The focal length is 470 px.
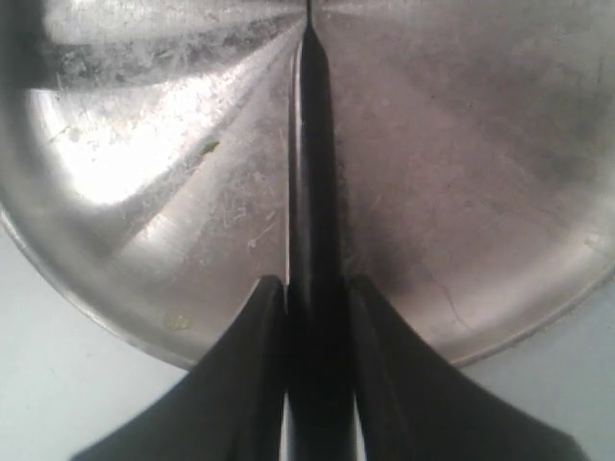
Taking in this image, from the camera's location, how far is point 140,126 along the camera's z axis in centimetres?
15.4

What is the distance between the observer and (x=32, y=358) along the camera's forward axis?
0.571 feet

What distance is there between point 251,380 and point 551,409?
0.377 ft

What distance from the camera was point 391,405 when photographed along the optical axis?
7.0 cm

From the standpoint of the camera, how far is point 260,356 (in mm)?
86

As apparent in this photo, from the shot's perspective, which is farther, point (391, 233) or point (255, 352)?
point (391, 233)

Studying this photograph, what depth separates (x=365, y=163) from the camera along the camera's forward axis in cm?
15.7

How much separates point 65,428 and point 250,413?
0.439ft

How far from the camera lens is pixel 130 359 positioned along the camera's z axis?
171 mm

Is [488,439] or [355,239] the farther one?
[355,239]

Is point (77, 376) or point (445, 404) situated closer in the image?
point (445, 404)

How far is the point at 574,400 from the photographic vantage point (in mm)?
148

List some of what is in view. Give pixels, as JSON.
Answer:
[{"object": "knife", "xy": [310, 144]}]

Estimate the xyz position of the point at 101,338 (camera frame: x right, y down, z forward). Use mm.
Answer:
(-74, 47, 173)

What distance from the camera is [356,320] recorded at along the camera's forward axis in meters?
0.096

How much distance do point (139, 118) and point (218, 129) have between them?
25mm

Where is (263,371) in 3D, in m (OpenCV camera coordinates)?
(-0.007, 0.029, 0.084)
